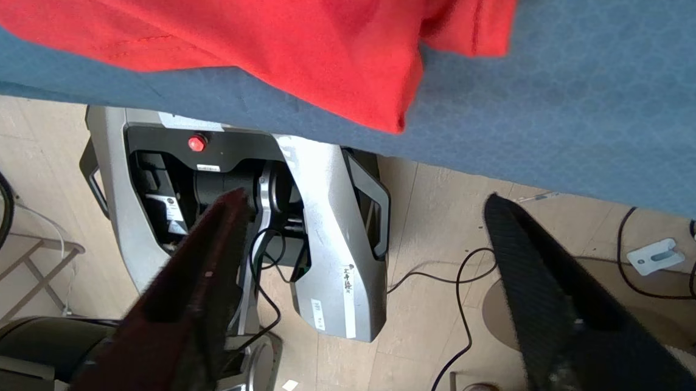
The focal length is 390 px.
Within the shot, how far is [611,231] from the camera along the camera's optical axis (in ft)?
2.756

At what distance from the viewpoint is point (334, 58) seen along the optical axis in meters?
0.129

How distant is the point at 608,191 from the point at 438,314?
0.965m

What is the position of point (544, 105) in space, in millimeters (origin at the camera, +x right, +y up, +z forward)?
(75, 35, 153)

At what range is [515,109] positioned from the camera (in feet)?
0.516

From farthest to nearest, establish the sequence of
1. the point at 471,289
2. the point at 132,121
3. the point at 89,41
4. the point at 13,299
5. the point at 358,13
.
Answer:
the point at 13,299 > the point at 471,289 > the point at 132,121 > the point at 89,41 > the point at 358,13

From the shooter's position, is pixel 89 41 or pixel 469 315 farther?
pixel 469 315

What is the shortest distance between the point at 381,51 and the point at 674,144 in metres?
0.119

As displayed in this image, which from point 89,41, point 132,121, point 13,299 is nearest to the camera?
point 89,41

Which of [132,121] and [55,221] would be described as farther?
[55,221]

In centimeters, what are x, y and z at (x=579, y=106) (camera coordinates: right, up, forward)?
(8.7, 3.3, 15.0)

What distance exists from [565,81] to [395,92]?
0.069 meters

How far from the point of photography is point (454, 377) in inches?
49.23

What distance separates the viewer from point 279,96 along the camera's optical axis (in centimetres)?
17.9

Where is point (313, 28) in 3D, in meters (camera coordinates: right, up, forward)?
(-0.011, 0.054, 0.126)

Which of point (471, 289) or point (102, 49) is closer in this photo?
point (102, 49)

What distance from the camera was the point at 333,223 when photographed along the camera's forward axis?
0.651 m

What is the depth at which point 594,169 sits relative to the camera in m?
0.179

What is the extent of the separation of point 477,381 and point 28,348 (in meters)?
1.217

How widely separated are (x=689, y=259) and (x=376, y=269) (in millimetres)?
663

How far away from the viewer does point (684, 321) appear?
87.3 cm

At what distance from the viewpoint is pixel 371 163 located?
701 millimetres

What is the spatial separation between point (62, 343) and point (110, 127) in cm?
37.5
